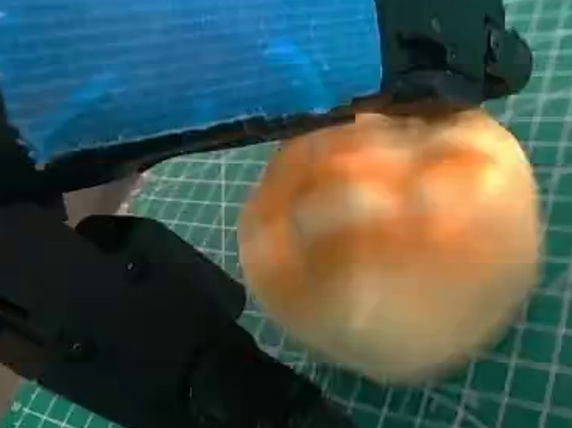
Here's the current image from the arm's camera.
Prompt: Estimate the extra distance from the camera to pixel 571,19 compared with pixel 558,408. I need it in mm. Number only.
Response: 65

Prompt: What's the depth to pixel 550,251? I need it in mm. Number only.
Response: 151

Prompt: Looking at this photo, is pixel 560,338 farther from the camera than pixel 558,45?
Response: No.

Prompt: How far away from the viewer does pixel 331,378 sit? I need it in mm. Number only.
Response: 164

